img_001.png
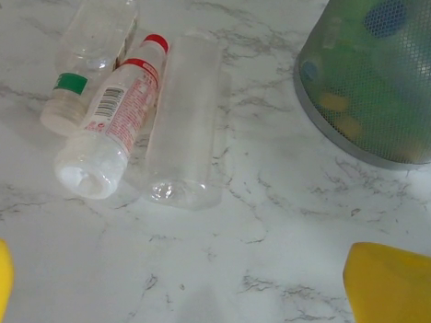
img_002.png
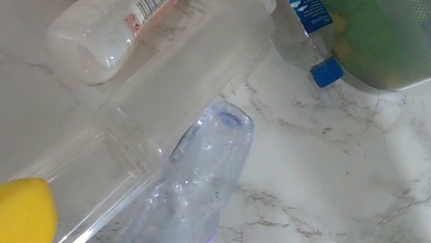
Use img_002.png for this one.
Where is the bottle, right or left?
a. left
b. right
a
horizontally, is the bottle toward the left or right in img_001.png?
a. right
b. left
b
